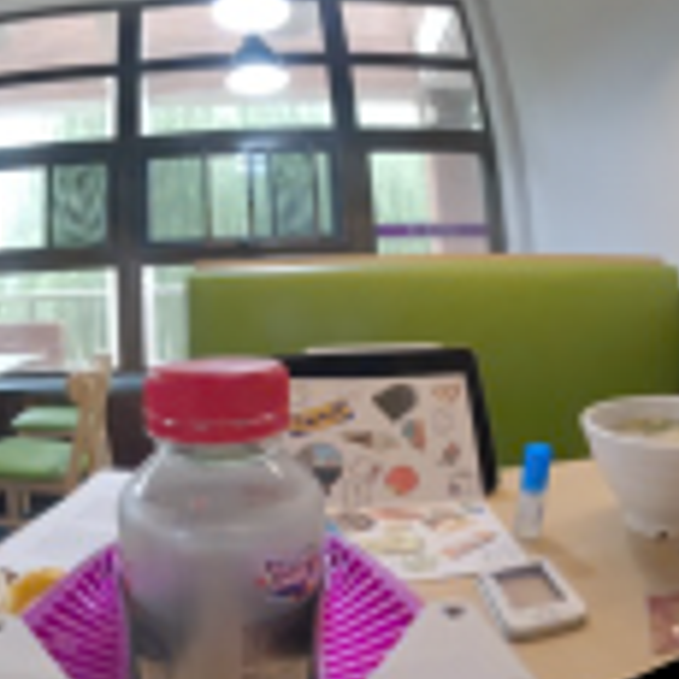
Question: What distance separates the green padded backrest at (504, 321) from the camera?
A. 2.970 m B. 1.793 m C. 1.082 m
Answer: C. 1.082 m

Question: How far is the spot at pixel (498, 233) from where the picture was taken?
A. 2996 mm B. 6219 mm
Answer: A. 2996 mm

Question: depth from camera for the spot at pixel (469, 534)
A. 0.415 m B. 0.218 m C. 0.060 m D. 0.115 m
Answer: A. 0.415 m

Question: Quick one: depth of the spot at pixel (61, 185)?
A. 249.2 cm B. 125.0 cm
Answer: A. 249.2 cm

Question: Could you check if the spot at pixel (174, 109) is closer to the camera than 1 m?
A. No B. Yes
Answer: A. No

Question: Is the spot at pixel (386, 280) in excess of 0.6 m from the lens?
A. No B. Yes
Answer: B. Yes

